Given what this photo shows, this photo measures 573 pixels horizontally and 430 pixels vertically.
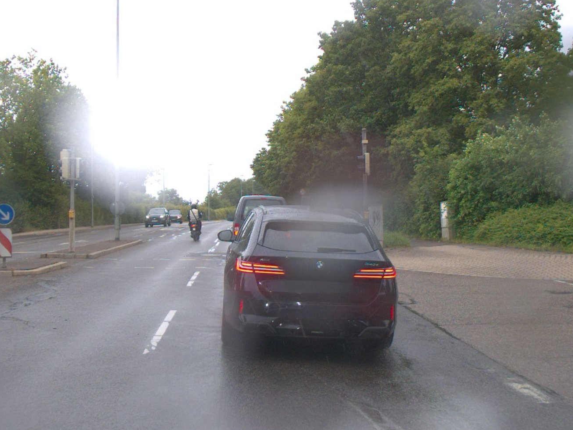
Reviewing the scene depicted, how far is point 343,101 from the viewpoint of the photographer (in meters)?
40.8

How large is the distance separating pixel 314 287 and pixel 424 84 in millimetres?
31150

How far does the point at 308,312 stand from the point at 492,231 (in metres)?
18.9

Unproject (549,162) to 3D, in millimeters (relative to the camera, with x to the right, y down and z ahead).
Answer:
(8804, -1676, 24268)

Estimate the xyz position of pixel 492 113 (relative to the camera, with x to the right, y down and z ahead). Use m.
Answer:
(9.41, -4.44, 32.99)

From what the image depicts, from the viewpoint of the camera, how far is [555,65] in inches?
1309

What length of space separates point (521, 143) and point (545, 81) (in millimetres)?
9138

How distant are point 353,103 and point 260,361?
35773 mm

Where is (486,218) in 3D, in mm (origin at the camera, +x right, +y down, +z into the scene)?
(7102, 120, 25732)

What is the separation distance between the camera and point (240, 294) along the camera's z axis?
6.67 metres

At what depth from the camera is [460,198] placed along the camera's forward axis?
26617 mm

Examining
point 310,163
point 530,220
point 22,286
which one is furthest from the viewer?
point 310,163

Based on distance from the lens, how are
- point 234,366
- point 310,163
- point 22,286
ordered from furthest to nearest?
point 310,163 > point 22,286 > point 234,366

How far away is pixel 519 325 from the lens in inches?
377

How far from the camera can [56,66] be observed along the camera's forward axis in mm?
57890

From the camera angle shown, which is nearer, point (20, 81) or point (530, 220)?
point (530, 220)

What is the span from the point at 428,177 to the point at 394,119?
1135cm

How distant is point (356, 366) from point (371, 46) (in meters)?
34.6

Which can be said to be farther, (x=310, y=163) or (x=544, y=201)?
(x=310, y=163)

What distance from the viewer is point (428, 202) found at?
29850mm

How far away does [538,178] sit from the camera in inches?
955

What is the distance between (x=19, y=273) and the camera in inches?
574

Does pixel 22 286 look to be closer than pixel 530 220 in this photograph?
Yes
